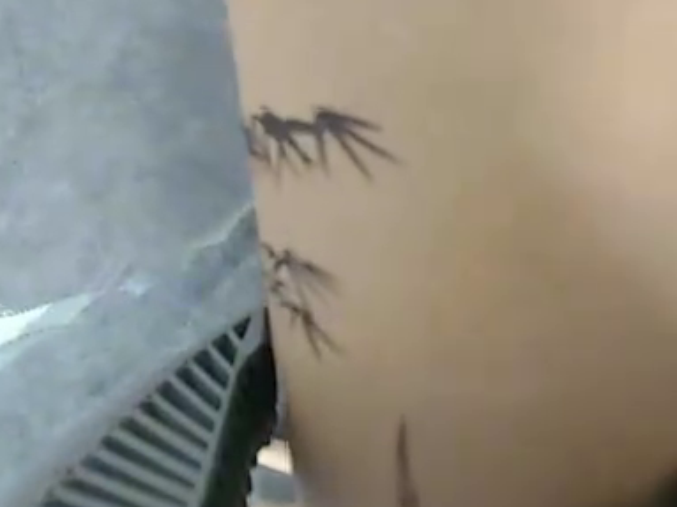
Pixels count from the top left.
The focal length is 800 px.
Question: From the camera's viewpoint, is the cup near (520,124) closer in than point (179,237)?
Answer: Yes

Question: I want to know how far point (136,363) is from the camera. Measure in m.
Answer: Around 0.157 meters.

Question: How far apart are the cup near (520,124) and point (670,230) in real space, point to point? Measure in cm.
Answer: I'd say 1.8 centimeters.

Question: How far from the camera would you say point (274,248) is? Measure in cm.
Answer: Maybe 9.4 centimeters.

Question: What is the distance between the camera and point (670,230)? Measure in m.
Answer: Approximately 0.076 meters.

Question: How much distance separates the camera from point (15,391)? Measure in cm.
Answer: Around 16.3 centimeters.

